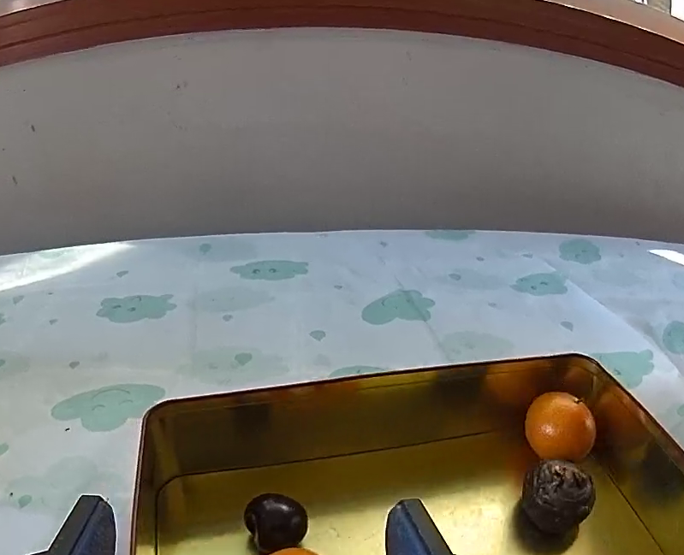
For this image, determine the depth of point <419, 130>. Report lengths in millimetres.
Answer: about 627 mm
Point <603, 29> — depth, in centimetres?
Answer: about 58.7 cm
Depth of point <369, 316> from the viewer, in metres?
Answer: about 0.393 m
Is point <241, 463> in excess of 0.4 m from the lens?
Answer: no
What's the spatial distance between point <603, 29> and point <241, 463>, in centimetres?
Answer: about 68.7 cm
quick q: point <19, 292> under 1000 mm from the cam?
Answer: yes
